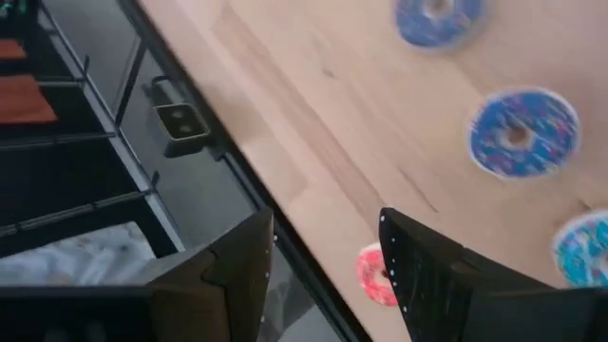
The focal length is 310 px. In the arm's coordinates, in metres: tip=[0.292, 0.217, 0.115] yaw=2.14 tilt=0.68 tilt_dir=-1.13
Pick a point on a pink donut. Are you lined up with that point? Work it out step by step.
Pink donut: pixel (372, 275)
Spot straight below the gripper: (435, 160)
Offset right in the image ≈ -0.029 m
Offset up in the image ≈ -0.090 m
Image right, in the arm's axes = (cos(yaw), sin(yaw)) = (cos(2.14), sin(2.14)) = (-0.539, 0.842)
Image up, in the arm's axes = (-sin(yaw), cos(yaw)) = (-0.842, -0.539)
Move = offset right × image right + offset up × image up = -0.029 × (-0.539, 0.842) + (-0.090) × (-0.842, -0.539) = (0.091, 0.024) m
New position = tip + move = (0.292, 0.217) + (0.091, 0.024) = (0.383, 0.241) m
Distance to move = √(0.091² + 0.024²) = 0.094 m
Lined up (within 0.02 m)? 0.094 ≥ 0.02, so no
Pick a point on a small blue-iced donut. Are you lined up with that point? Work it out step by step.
Small blue-iced donut: pixel (581, 238)
Spot straight below the gripper: (435, 160)
Offset right in the image ≈ 0.076 m
Offset up in the image ≈ -0.025 m
Image right, in the arm's axes = (cos(yaw), sin(yaw)) = (cos(2.14), sin(2.14)) = (-0.539, 0.842)
Image up, in the arm's axes = (-sin(yaw), cos(yaw)) = (-0.842, -0.539)
Move = offset right × image right + offset up × image up = 0.076 × (-0.539, 0.842) + (-0.025) × (-0.842, -0.539) = (-0.020, 0.077) m
New position = tip + move = (0.292, 0.217) + (-0.020, 0.077) = (0.272, 0.294) m
Distance to move = √((-0.020)² + 0.077²) = 0.080 m
Lined up (within 0.02 m)? 0.080 ≥ 0.02, so no
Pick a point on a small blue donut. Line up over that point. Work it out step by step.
Small blue donut: pixel (433, 29)
Spot straight below the gripper: (435, 160)
Offset right in the image ≈ -0.004 m
Offset up in the image ≈ 0.076 m
Image right, in the arm's axes = (cos(yaw), sin(yaw)) = (cos(2.14), sin(2.14)) = (-0.539, 0.842)
Image up, in the arm's axes = (-sin(yaw), cos(yaw)) = (-0.842, -0.539)
Move = offset right × image right + offset up × image up = -0.004 × (-0.539, 0.842) + 0.076 × (-0.842, -0.539) = (-0.062, -0.044) m
New position = tip + move = (0.292, 0.217) + (-0.062, -0.044) = (0.230, 0.173) m
Distance to move = √((-0.062)² + (-0.044)²) = 0.076 m
Lined up before the move (within 0.02 m)? 0.076 ≥ 0.02, so no
